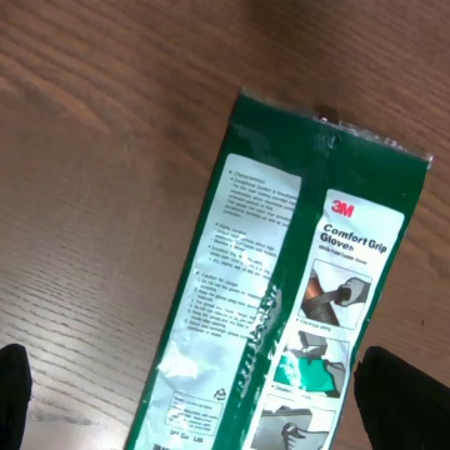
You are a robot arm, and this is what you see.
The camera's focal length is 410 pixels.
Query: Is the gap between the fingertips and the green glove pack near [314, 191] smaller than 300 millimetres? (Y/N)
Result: Y
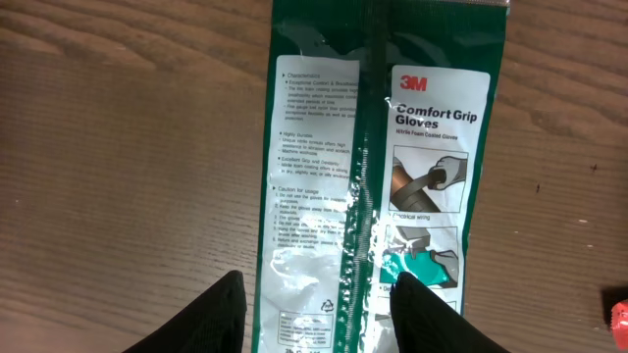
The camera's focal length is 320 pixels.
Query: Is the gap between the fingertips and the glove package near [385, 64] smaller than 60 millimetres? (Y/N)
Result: N
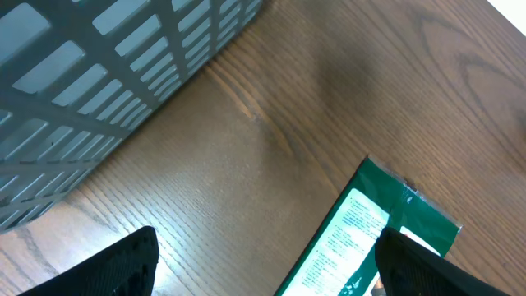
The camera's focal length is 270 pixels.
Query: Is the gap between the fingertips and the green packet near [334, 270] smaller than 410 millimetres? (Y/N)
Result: Y
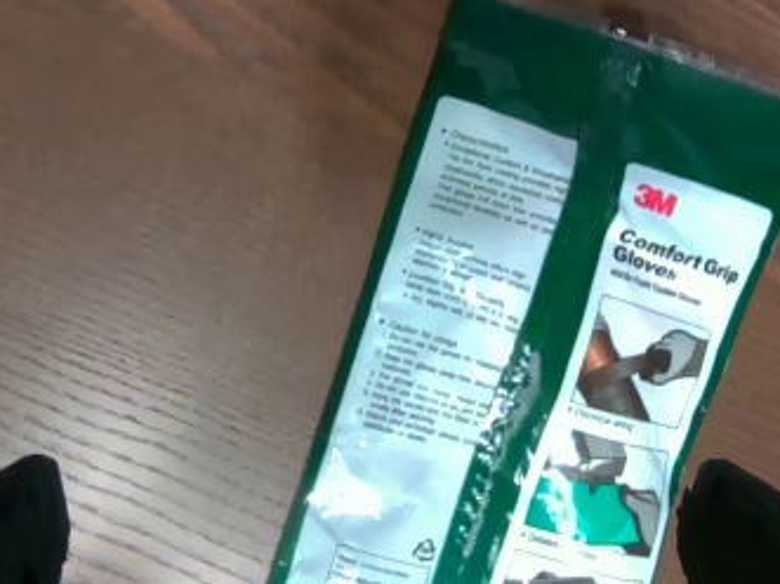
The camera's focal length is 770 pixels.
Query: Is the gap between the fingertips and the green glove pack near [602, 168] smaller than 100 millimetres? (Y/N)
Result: N
